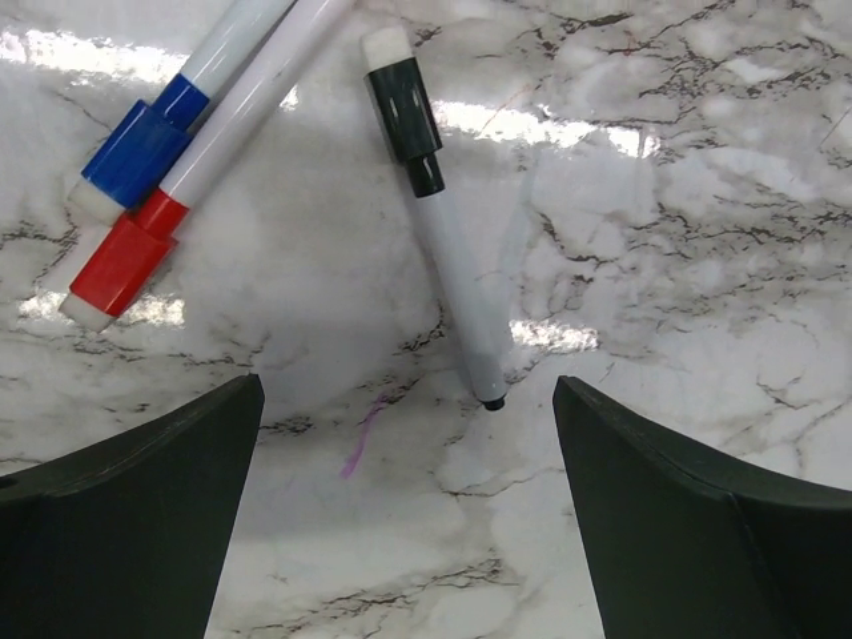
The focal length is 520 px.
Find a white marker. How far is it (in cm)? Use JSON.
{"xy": [394, 79], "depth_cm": 12.7}
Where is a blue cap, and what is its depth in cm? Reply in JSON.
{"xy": [149, 140], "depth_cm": 12.0}
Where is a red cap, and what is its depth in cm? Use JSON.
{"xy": [137, 245], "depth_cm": 12.7}
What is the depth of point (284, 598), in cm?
18.2
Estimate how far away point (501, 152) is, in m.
0.150
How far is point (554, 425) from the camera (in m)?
0.183
